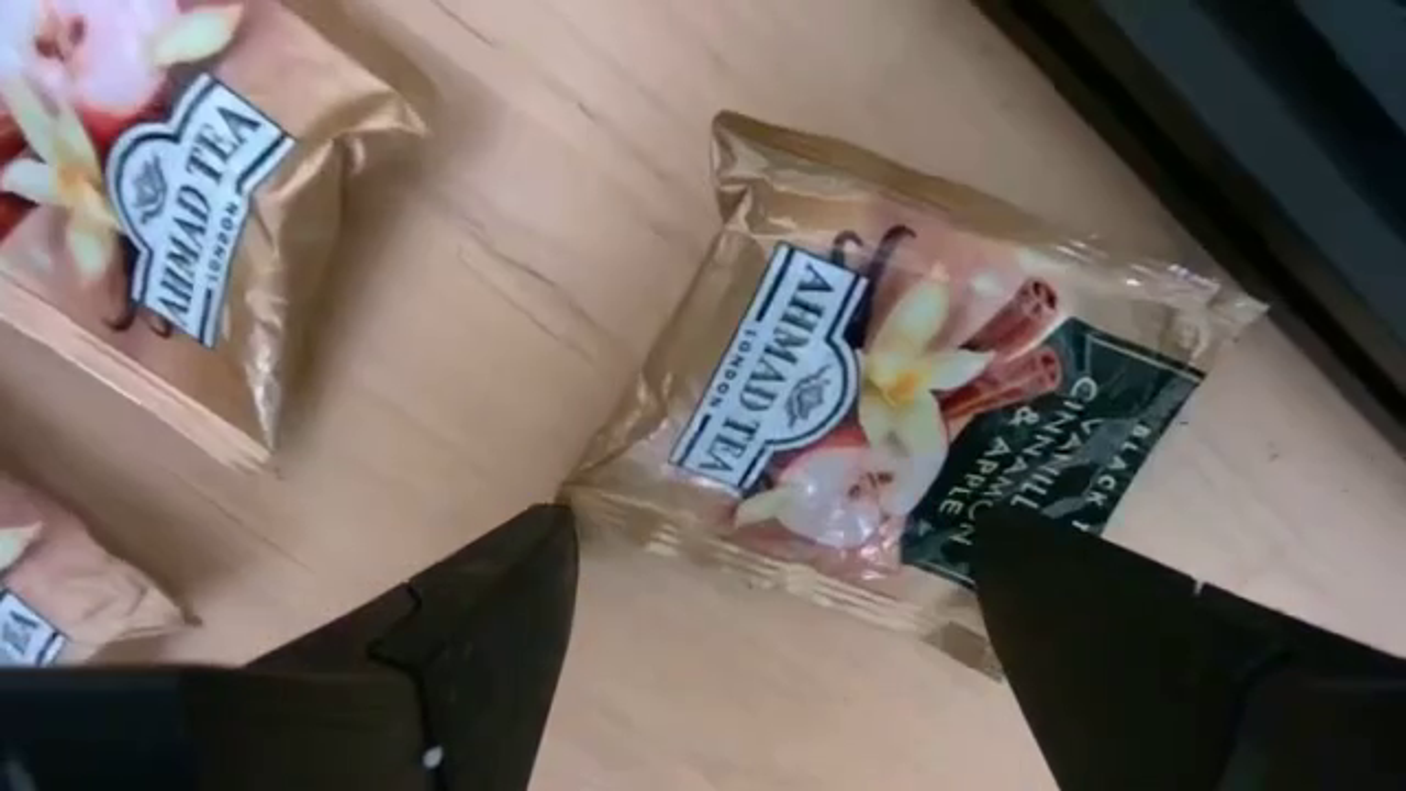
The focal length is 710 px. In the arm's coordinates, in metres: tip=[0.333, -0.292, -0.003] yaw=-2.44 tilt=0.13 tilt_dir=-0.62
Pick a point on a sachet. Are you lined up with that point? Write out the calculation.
Sachet: at (901, 418)
Where the gripper would land: (774, 521)
Error right in the picture ≈ 0.014 m
Error up in the picture ≈ 0.022 m
Picture right, in the arm's axes = (cos(yaw), sin(yaw)) = (cos(-2.44), sin(-2.44)) = (-0.764, -0.645)
Picture up, in the arm's axes = (-sin(yaw), cos(yaw)) = (0.645, -0.764)
Move = error right · picture right + error up · picture up = 0.014 · (-0.764, -0.645) + 0.022 · (0.645, -0.764) = (0.003, -0.026) m
Goal = tip + move = (0.333, -0.292) + (0.003, -0.026) = (0.336, -0.318) m
Distance to move = √(0.003² + (-0.026)²) = 0.026 m
Lined up (within 0.02 m)? 0.026 ≥ 0.02, so no
